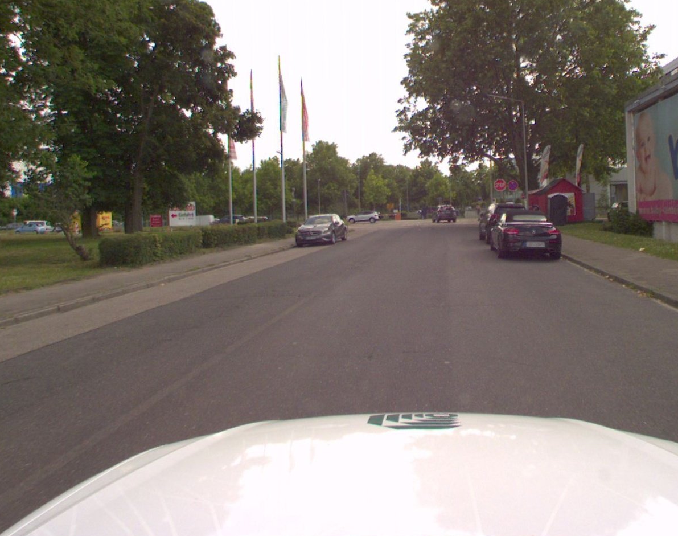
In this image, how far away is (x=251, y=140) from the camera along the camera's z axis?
36859 millimetres

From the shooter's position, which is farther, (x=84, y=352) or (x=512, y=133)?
(x=512, y=133)

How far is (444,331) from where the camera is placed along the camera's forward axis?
22.2ft

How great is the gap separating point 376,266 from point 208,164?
25193mm

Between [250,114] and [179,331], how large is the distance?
2825 centimetres

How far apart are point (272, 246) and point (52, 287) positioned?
12.7 m

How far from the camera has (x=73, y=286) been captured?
45.6 ft

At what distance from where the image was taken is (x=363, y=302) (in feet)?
30.1

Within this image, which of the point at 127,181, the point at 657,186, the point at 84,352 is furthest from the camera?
the point at 127,181

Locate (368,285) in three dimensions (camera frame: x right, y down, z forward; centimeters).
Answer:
(64, 32, 1119)

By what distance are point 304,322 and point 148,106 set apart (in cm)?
3302

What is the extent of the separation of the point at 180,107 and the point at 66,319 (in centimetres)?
2669

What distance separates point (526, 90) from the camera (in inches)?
1407

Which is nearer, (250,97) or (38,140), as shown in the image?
(38,140)

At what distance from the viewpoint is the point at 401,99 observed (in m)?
47.2

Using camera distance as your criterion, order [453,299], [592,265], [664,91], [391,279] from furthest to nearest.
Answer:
[664,91] → [592,265] → [391,279] → [453,299]

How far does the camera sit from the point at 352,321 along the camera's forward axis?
7.64 m

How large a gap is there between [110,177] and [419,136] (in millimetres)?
23719

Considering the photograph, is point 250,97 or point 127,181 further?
point 250,97

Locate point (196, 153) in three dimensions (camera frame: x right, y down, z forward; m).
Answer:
(-9.05, -7.46, 36.64)

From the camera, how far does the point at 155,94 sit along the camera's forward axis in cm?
3387

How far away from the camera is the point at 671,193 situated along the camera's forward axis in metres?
24.9

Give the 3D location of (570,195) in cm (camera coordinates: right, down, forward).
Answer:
(1581, -485, 3571)
